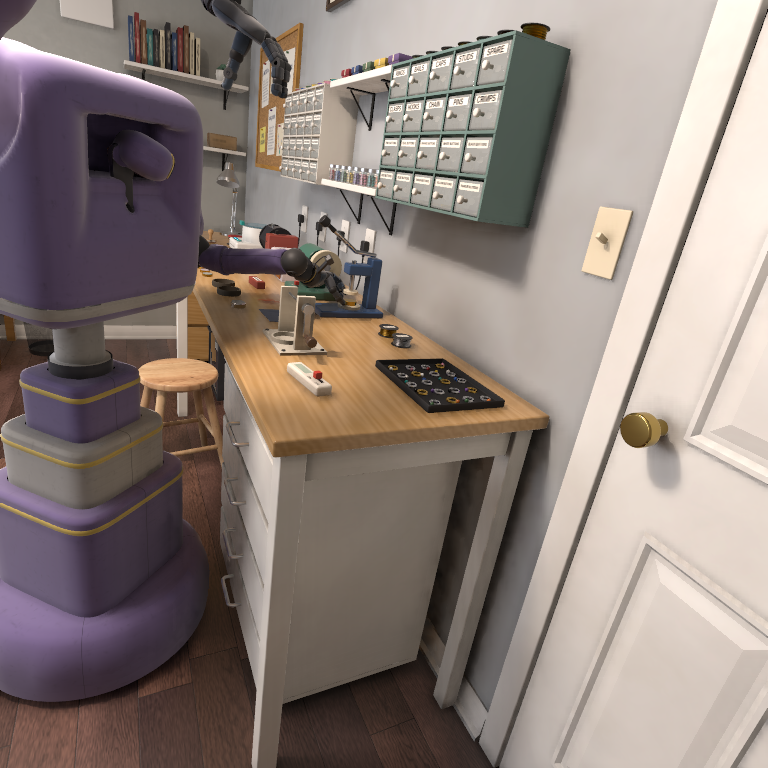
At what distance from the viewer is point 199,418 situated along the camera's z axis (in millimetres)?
2220

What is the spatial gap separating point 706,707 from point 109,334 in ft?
11.879

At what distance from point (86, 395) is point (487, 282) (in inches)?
36.30

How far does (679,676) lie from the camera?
2.544ft

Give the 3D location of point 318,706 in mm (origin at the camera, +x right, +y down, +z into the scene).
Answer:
(-166, 815, 1277)

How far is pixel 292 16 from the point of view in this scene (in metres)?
2.370

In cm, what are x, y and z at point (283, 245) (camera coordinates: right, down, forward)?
(-39.5, -54.4, 198.6)

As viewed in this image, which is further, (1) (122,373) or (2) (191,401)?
(2) (191,401)

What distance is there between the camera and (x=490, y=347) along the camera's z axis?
1.172 metres

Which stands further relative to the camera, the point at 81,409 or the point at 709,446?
the point at 81,409

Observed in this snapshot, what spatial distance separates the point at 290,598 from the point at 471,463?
0.546 metres

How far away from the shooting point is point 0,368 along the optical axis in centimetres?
274.1

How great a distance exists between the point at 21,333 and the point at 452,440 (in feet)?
10.844

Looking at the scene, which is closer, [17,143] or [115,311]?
[17,143]

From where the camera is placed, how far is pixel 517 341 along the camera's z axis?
3.575 ft

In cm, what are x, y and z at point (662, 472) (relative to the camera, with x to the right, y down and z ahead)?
(43.8, 13.9, 79.4)

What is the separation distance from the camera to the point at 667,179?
0.756 metres

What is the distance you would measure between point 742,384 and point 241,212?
335.7 centimetres

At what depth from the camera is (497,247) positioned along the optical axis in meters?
1.135

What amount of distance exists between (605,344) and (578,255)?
176 millimetres

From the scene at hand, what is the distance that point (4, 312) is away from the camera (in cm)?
91.4

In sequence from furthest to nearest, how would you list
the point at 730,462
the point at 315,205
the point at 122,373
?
the point at 315,205
the point at 122,373
the point at 730,462

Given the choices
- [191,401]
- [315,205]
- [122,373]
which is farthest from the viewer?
[191,401]
